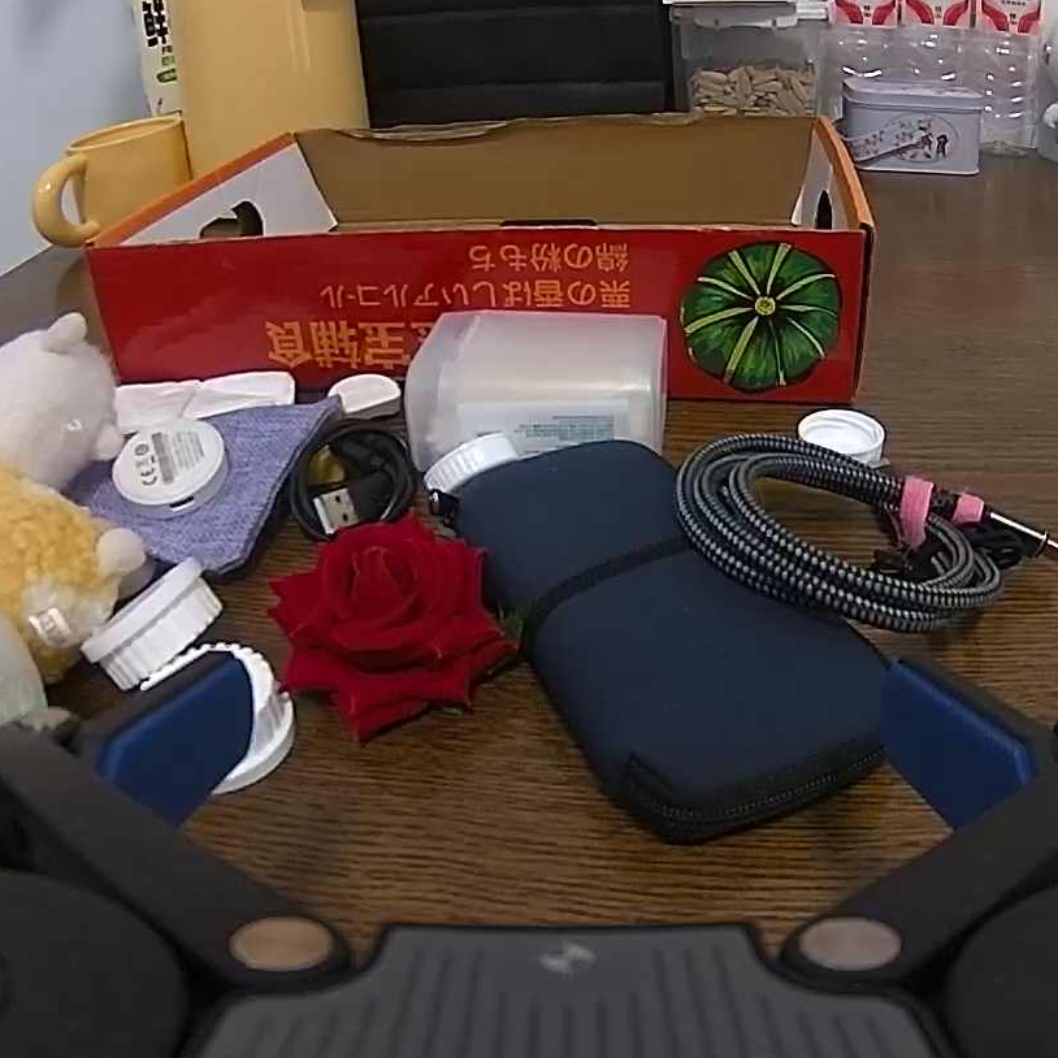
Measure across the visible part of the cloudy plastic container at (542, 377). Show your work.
Real size ≈ 8.3 cm
Edges: (406, 393), (665, 372)
Size in the image = √((665 - 406)² + (393 - 372)²) = 260 px
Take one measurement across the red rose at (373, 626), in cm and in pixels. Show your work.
Real size ≈ 5.1 cm
Edges: (291, 654), (480, 592)
Size in the image = √((480 - 291)² + (654 - 592)²) = 199 px
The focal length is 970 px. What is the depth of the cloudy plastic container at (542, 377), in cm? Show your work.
Depth = focal length · real size / size in the image = 970 · 8.3 / 260 = 31.0 cm
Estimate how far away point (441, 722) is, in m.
0.231
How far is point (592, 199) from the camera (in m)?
0.563
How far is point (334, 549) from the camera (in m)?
0.237
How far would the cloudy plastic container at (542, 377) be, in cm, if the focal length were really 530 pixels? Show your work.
Depth = focal length · real size / size in the image = 530 · 8.3 / 260 = 16.9 cm
